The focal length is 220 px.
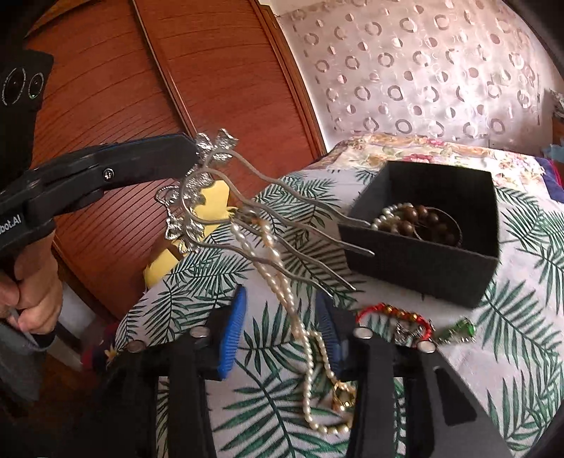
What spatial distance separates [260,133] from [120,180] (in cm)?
104.8

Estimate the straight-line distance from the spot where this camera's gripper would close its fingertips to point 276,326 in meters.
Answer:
0.064

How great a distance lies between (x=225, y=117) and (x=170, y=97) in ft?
0.876

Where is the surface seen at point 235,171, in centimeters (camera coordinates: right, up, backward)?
(-20.3, 30.0, -93.2)

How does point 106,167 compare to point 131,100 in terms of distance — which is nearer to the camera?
point 106,167

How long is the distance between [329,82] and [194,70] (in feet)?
5.107

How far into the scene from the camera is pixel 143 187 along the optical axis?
2.217 ft

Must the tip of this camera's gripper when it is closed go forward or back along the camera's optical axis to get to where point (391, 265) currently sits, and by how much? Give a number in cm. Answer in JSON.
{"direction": "forward", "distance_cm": 2.2}

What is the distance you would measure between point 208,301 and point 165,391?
0.118 metres

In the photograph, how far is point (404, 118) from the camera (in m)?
1.491

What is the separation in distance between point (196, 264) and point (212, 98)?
80.1 centimetres

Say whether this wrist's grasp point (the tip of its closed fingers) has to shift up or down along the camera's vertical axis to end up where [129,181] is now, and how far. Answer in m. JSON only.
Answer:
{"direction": "up", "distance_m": 0.060}

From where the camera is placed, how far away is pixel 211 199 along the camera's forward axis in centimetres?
59.6

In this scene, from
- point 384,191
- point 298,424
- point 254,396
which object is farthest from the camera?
point 384,191

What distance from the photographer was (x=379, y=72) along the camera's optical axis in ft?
4.334

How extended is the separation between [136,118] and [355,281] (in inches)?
34.45

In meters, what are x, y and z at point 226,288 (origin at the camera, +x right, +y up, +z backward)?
(-0.063, -0.058, -0.242)

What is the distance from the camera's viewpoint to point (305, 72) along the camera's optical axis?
1729mm

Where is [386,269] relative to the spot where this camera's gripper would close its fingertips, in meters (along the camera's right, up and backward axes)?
(0.083, 0.011, -0.029)

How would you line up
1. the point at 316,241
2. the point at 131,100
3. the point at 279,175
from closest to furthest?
the point at 316,241 < the point at 131,100 < the point at 279,175

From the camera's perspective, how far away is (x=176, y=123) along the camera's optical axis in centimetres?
71.1

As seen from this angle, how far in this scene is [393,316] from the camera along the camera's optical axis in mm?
143

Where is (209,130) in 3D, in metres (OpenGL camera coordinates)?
(-0.299, 0.449, -0.794)

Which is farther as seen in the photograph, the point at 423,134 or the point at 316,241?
the point at 423,134

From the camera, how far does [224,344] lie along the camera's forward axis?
0.233 ft

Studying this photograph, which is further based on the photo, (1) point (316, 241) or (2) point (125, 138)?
(2) point (125, 138)

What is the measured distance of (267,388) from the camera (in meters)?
0.134
